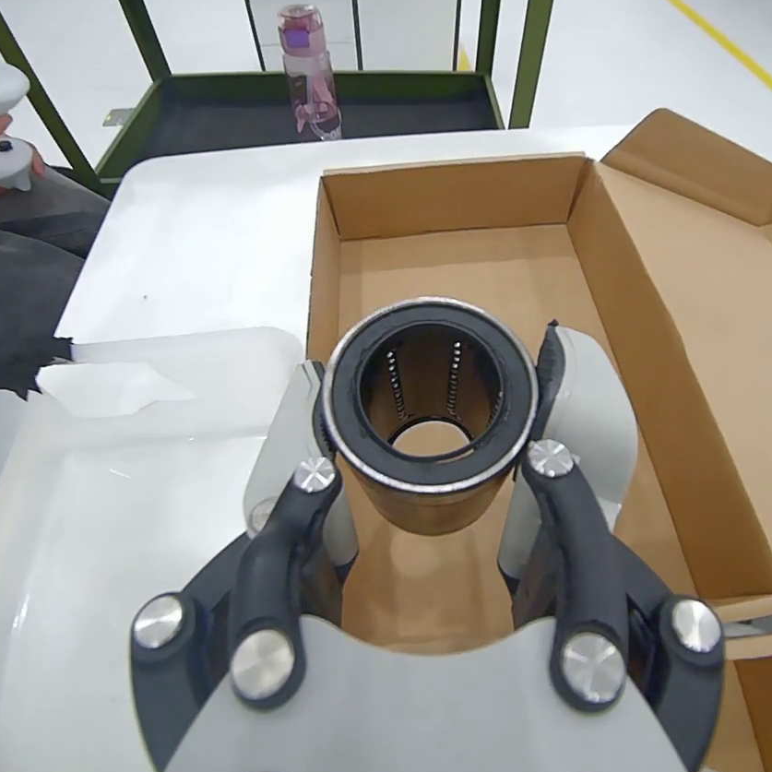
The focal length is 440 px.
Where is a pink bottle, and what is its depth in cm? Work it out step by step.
Position in the image: (304, 70)
Opposite edges: (287, 77), (331, 69)
Span in the image = sqrt((331 - 287)^2 + (77 - 69)^2) = 45 px
True span ≈ 7.1 cm
Depth = focal length * true span / span in the image = 440 * 7.1 / 45 = 69.4 cm
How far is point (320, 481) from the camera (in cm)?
8.7
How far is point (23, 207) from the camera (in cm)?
47.7
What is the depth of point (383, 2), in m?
1.496
